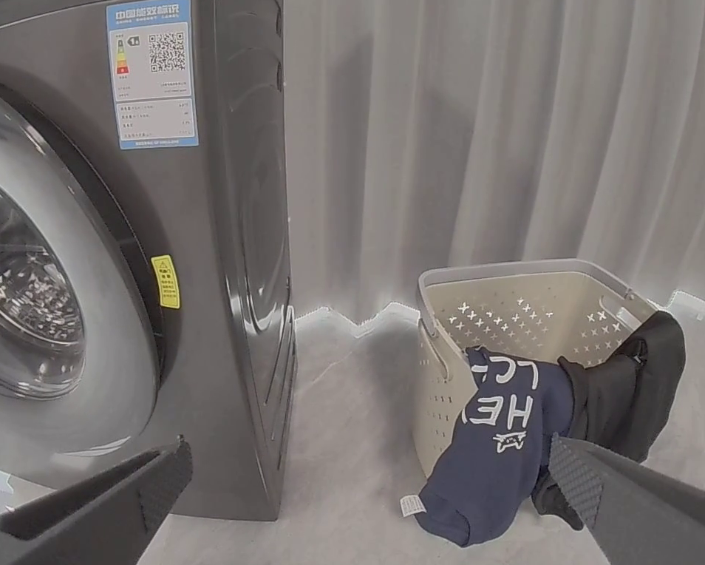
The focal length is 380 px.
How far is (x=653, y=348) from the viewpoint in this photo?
1.462 ft

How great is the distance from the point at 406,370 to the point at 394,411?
0.441ft

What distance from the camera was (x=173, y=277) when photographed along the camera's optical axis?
328mm

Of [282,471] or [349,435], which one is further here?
[349,435]

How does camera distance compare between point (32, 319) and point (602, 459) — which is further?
point (32, 319)

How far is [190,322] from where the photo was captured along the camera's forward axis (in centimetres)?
35.5

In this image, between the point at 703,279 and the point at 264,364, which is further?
the point at 703,279

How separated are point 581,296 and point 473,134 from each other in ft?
1.342

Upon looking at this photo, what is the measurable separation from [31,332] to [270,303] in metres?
0.360

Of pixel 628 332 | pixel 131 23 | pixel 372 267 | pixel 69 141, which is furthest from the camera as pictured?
pixel 372 267

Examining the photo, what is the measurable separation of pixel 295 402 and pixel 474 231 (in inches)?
22.78

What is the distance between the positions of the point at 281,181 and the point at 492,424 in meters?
0.476

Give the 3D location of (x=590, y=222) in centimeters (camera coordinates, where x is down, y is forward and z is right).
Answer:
(-15.3, 91.4, 63.3)

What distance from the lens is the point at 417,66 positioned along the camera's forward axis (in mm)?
774

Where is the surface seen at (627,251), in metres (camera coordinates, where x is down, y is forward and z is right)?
(-0.081, 0.974, 0.807)

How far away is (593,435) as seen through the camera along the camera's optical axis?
44.2 cm

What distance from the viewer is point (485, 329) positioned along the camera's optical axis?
0.706m

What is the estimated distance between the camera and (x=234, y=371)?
389mm

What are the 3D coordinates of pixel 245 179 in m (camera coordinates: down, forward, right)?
(-0.105, 0.380, -0.110)

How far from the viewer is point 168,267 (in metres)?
0.323

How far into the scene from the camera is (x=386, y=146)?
0.817 metres

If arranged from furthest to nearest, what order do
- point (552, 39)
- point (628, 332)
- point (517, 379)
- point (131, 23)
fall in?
point (552, 39), point (628, 332), point (517, 379), point (131, 23)

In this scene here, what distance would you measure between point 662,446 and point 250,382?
87.4cm
